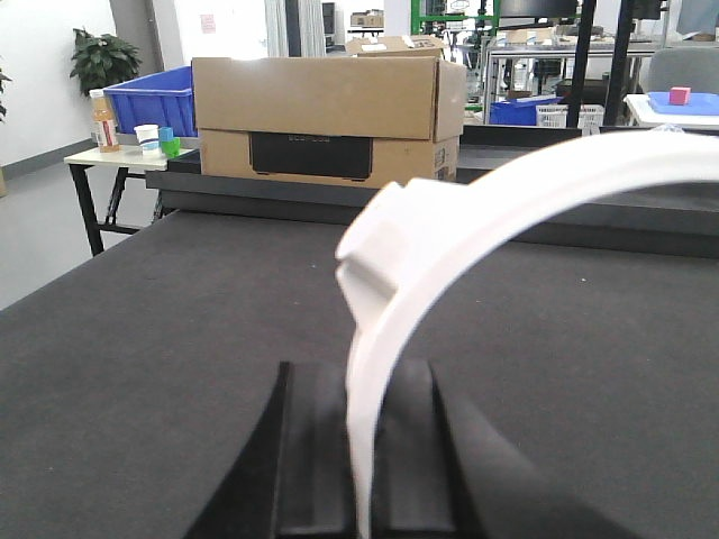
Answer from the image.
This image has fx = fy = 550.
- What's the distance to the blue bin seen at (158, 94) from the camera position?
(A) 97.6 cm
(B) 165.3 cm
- B
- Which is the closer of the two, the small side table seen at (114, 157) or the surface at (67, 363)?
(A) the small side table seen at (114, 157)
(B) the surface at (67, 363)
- B
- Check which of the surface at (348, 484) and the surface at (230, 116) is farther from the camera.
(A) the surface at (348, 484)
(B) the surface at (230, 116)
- B
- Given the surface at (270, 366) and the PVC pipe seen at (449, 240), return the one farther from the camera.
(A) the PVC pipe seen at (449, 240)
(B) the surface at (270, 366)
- B
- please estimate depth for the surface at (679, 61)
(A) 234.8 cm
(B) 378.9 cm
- A
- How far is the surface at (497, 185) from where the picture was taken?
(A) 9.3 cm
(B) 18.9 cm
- A
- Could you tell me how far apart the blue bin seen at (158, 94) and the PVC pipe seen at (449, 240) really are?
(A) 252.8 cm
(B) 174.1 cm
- B
